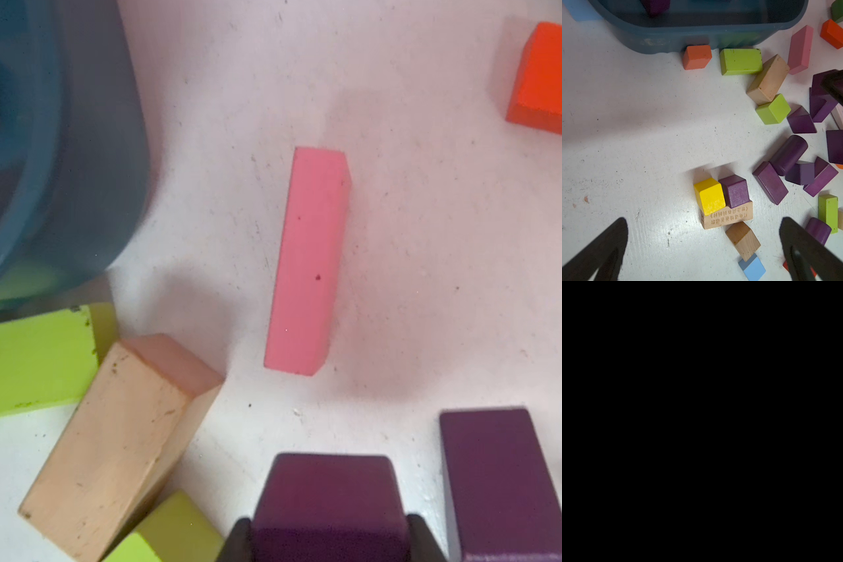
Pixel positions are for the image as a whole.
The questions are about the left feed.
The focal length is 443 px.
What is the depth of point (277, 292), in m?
0.128
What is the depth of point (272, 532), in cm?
8.3
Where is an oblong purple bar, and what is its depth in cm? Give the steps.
Location: (503, 496)
Edge pixels: (447, 512), (559, 501)
Size in the image = sqrt((559 - 447)^2 + (512 - 501)^2) = 113 px
Physical size: about 3.2 cm
Depth = focal length * physical size / size in the image = 443 * 3.2 / 113 = 12.5 cm
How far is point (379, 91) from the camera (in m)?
0.154
